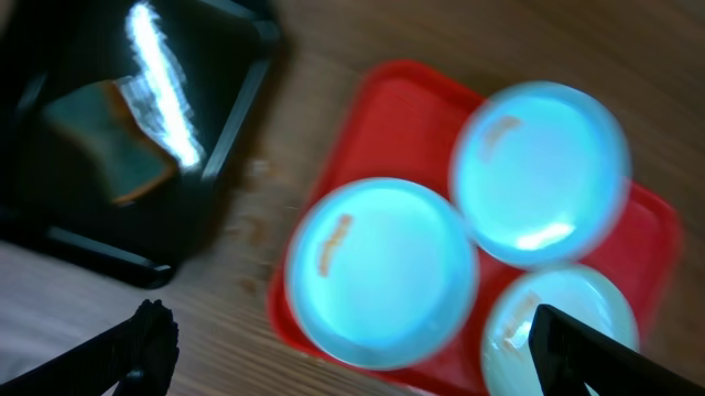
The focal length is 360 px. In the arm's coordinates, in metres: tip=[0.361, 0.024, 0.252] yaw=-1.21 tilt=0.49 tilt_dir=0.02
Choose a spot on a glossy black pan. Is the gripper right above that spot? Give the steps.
Glossy black pan: pixel (67, 209)
Going straight down, the gripper lands at: (304, 233)
Offset right in the picture ≈ -0.209 m
Offset up in the picture ≈ 0.021 m
Picture right, in the arm's axes = (cos(yaw), sin(yaw)) = (cos(-1.21), sin(-1.21)) = (0.353, -0.936)
Picture up, in the arm's axes = (-sin(yaw), cos(yaw)) = (0.936, 0.353)
Move = offset right × picture right + offset up × picture up = -0.209 × (0.353, -0.936) + 0.021 × (0.936, 0.353) = (-0.054, 0.203) m
Target = tip + move = (0.361, 0.024) + (-0.054, 0.203) = (0.307, 0.227) m
Distance to move = √((-0.054)² + 0.203²) = 0.210 m
Lined up (within 0.02 m)? 0.210 ≥ 0.02, so no
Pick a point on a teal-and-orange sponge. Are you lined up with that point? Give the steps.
Teal-and-orange sponge: pixel (104, 136)
Going straight down, the gripper lands at: (304, 233)
Offset right in the picture ≈ -0.177 m
Offset up in the picture ≈ 0.086 m
Picture right, in the arm's axes = (cos(yaw), sin(yaw)) = (cos(-1.21), sin(-1.21)) = (0.353, -0.936)
Picture up, in the arm's axes = (-sin(yaw), cos(yaw)) = (0.936, 0.353)
Move = offset right × picture right + offset up × picture up = -0.177 × (0.353, -0.936) + 0.086 × (0.936, 0.353) = (0.018, 0.196) m
Target = tip + move = (0.361, 0.024) + (0.018, 0.196) = (0.379, 0.220) m
Distance to move = √(0.018² + 0.196²) = 0.197 m
Lined up (within 0.02 m)? 0.197 ≥ 0.02, so no
